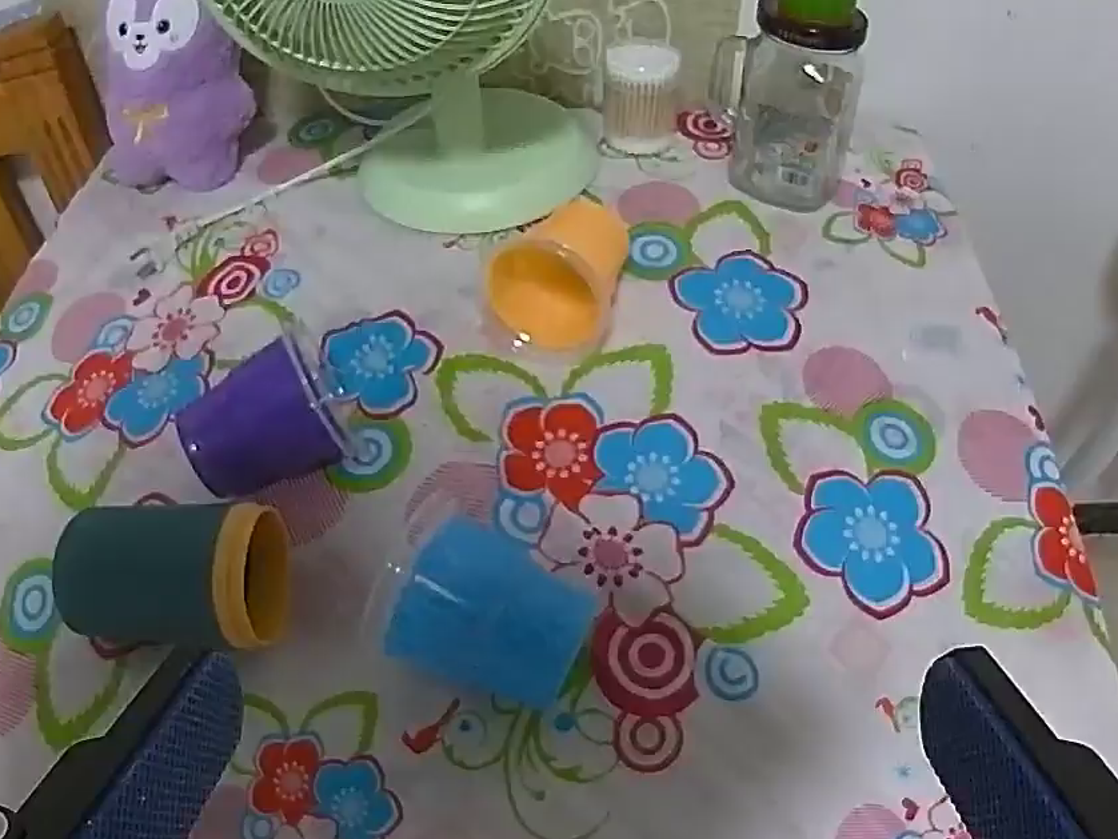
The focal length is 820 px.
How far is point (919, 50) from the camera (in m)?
0.59
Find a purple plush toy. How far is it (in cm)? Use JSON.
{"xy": [174, 94], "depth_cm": 52.7}
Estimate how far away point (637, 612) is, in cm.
36.7
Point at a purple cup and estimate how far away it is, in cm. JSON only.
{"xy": [263, 424], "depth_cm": 37.2}
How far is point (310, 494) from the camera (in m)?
0.41
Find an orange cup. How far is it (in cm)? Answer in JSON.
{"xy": [544, 280], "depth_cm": 49.0}
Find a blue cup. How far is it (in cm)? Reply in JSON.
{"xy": [470, 611], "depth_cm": 30.4}
